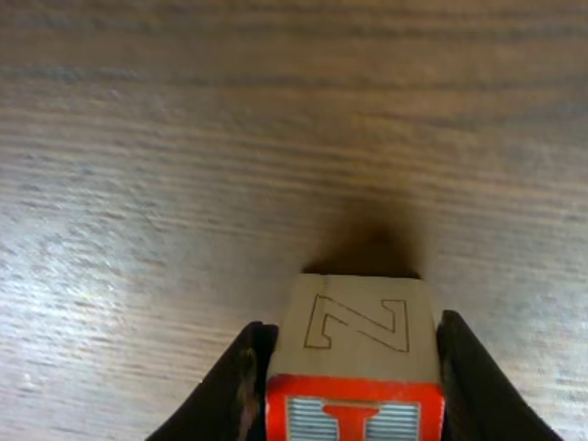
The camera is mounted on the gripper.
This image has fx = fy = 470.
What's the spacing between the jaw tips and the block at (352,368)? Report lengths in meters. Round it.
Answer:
~0.02 m
